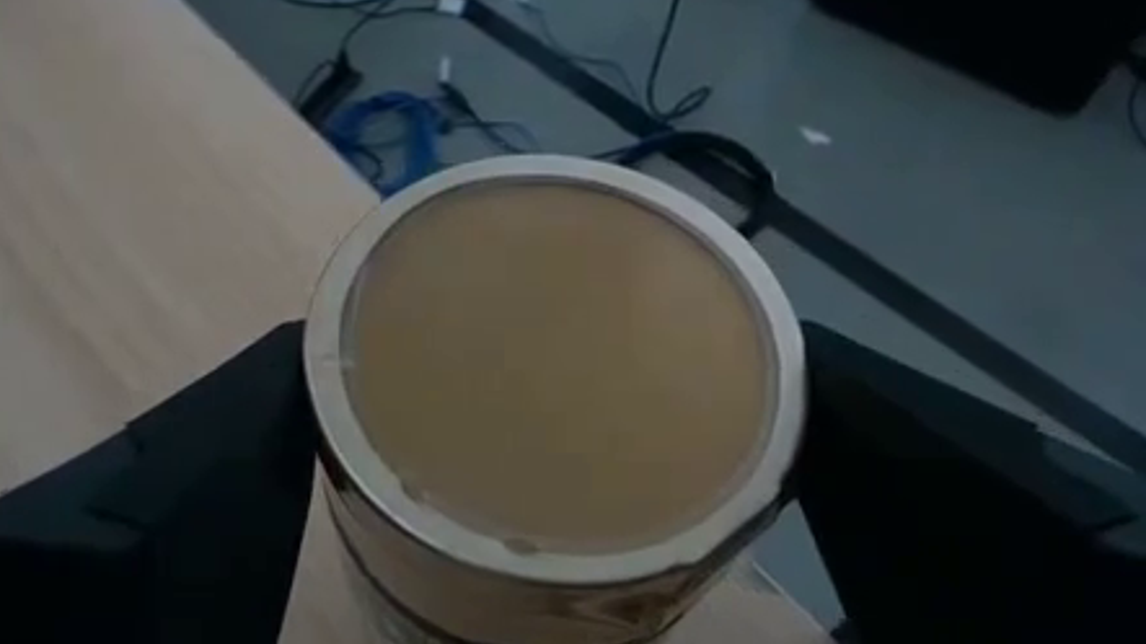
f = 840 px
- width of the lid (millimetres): 54
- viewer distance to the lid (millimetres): 100
